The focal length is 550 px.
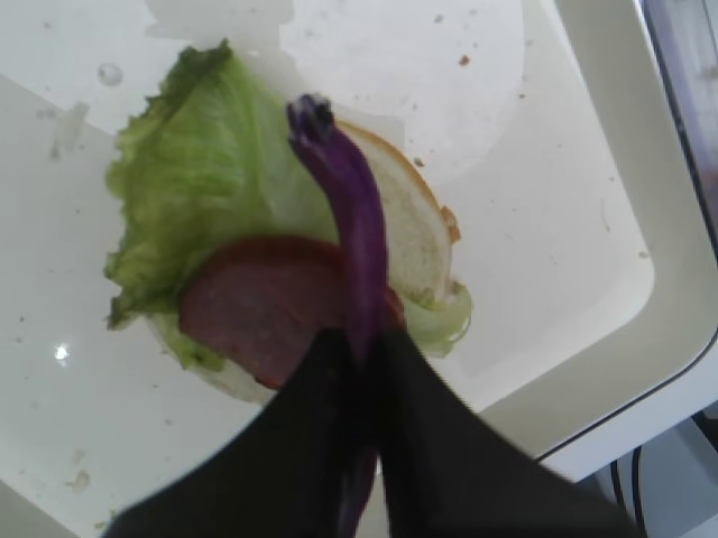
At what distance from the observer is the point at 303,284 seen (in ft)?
0.422

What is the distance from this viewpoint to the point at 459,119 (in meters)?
0.168

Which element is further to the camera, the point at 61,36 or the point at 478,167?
the point at 478,167

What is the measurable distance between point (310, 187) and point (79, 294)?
8.5cm

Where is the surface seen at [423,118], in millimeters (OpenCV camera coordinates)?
(19, -38, 166)

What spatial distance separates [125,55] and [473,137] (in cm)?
10.1

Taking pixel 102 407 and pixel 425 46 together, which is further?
pixel 102 407

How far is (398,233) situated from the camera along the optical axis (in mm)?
161

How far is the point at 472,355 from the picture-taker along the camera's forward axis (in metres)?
0.206

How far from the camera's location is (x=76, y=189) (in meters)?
0.155

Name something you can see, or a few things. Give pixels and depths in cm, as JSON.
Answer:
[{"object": "lettuce", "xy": [190, 189], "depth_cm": 13.5}, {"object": "meat patty", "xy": [264, 315], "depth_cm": 13.8}]

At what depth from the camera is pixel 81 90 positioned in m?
0.145

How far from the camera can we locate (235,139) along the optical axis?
0.447 ft

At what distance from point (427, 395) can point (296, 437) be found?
23 mm

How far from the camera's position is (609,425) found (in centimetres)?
24.3

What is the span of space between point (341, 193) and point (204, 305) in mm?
57

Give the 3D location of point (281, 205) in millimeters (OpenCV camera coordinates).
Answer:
(-19, -9, 134)

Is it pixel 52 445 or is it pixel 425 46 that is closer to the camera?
pixel 425 46
